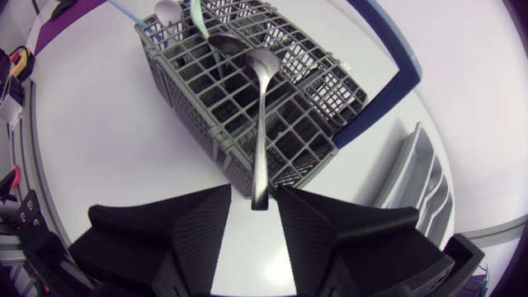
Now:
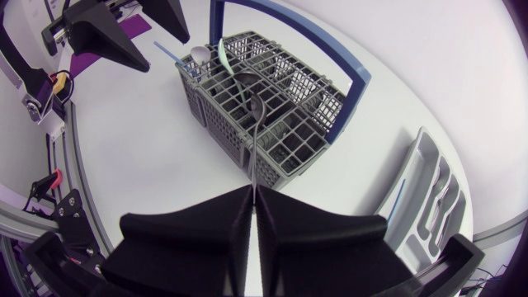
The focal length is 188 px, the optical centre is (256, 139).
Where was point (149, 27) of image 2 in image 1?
out of view
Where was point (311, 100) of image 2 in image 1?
[315, 83]
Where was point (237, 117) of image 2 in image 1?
[209, 102]
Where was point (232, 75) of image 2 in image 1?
[207, 39]
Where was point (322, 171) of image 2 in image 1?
hidden
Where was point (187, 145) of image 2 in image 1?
[150, 130]
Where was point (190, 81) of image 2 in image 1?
[149, 48]
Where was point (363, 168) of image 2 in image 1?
[357, 164]
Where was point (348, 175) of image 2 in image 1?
[341, 171]
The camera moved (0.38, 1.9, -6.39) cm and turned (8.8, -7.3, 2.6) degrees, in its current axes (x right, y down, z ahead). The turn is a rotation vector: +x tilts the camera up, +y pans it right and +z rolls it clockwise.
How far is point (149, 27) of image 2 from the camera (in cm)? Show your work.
Same point in image 1: out of view, so can't triangulate
Estimated depth ≈ 48.9 cm
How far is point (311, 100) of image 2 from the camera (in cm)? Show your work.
Same point in image 1: (315, 83)
Lens distortion: small
Corrected for the turn = (315, 83) rotated by (-8.8, 7.3, -2.6) degrees = (338, 108)
Parallax in x = 338 − 311 = 27 px
Pixels from centre = 338 − 256 = 82 px
Depth = (focal length × move right − pixels from centre × move ahead) / parallax = (188 × 0.38 − 82 × (-6.39)) / 27 = (71.44 − (-523.98)) / 27 = 595.42 / 27 = 22.1 cm
